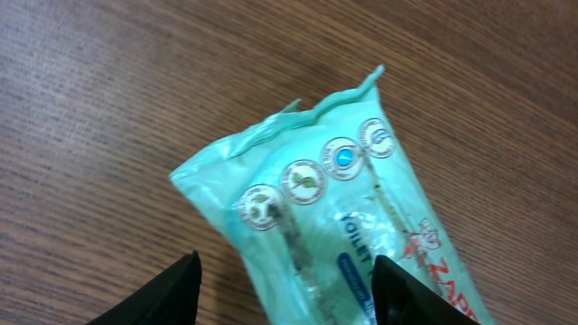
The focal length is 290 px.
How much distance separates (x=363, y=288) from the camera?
97mm

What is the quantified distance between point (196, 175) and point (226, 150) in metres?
0.013

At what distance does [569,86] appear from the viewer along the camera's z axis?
0.514ft

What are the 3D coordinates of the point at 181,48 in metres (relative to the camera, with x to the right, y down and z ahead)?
(-0.043, -0.047, 0.120)

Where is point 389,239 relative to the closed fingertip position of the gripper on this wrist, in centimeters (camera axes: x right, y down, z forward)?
(3.5, -0.9, 0.4)

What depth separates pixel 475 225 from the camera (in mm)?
138

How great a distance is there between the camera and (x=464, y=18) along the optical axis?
14.8 centimetres

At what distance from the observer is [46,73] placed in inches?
4.30

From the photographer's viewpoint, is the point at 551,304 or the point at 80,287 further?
the point at 551,304

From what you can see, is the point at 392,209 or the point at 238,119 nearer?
the point at 392,209

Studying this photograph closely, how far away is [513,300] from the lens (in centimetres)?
13.8

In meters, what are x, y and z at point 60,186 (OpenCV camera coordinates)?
(-0.083, 0.009, 0.106)

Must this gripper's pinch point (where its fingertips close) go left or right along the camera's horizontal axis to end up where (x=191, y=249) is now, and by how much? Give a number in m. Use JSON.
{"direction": "left", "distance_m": 0.036}

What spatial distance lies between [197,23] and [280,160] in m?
0.073

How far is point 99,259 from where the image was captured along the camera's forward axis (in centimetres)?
10.7

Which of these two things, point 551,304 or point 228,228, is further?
point 551,304

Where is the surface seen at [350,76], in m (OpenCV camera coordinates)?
(0.029, -0.039, 0.133)

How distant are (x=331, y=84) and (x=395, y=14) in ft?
0.163

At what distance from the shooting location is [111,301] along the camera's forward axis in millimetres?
106

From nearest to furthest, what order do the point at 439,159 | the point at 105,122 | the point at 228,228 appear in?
the point at 228,228, the point at 105,122, the point at 439,159

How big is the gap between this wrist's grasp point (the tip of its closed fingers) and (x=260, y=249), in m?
0.011

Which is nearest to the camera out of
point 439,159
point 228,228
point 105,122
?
point 228,228

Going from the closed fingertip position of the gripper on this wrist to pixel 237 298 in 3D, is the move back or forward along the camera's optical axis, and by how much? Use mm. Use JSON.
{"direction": "forward", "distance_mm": 20}

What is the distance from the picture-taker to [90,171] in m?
0.109

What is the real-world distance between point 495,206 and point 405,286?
10.2 centimetres

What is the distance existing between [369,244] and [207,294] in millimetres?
65

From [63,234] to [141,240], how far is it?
2.7 cm
